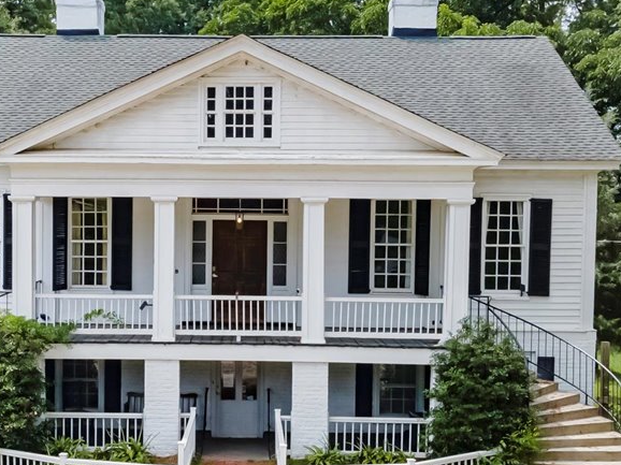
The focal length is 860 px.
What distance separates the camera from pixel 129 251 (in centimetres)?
1613

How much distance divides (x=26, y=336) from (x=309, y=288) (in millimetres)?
4802

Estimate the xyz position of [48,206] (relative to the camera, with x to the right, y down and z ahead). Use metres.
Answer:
(-4.95, -0.49, 15.73)

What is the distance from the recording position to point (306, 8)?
30.9 meters

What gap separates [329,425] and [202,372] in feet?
8.44

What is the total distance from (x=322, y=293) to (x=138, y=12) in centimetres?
2642

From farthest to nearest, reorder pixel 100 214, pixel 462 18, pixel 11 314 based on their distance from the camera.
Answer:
pixel 462 18 → pixel 100 214 → pixel 11 314

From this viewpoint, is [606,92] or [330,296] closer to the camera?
[330,296]

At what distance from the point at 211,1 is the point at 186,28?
14.3ft

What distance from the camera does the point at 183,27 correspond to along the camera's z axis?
128 feet

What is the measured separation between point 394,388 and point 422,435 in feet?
5.69

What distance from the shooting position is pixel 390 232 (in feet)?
55.0

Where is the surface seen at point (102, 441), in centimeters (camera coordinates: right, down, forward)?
(-355, 359, 1432)

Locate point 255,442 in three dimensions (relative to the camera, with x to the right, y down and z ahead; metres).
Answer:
(-1.04, 3.88, 15.80)

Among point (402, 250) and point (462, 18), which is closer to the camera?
point (402, 250)

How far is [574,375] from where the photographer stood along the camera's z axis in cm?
1644

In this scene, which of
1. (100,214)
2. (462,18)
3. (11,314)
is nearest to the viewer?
(11,314)

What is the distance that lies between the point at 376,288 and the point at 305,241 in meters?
2.37

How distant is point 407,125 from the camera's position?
48.4ft

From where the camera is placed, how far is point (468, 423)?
13774 millimetres

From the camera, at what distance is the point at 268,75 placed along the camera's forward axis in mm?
14788

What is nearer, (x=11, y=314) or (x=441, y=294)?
(x=11, y=314)

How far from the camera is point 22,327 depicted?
1323 centimetres
